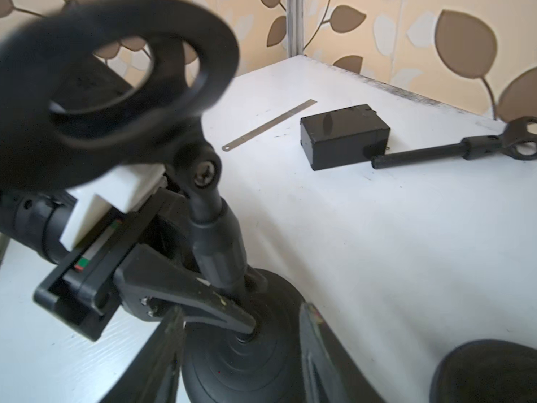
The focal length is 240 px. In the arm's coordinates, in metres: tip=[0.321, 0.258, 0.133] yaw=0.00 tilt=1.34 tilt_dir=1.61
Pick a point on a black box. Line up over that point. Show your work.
Black box: at (344, 135)
Going straight down, the gripper lands at: (263, 395)
Offset right in the picture ≈ 0.124 m
Offset up in the picture ≈ 0.238 m
Picture right, in the arm's axes = (cos(yaw), sin(yaw)) = (cos(0.00), sin(0.00)) = (1.000, 0.000)
Picture up, in the arm's axes = (-sin(yaw), cos(yaw)) = (0.000, 1.000)
Move = offset right · picture right + offset up · picture up = 0.124 · (1.000, 0.000) + 0.238 · (0.000, 1.000) = (0.124, 0.238) m
New position = tip + move = (0.321, 0.258) + (0.124, 0.238) = (0.445, 0.496) m
Length of the move = √(0.124² + 0.238²) = 0.268 m
Lined up before the move (within 0.02 m)? 0.268 ≥ 0.02, so no
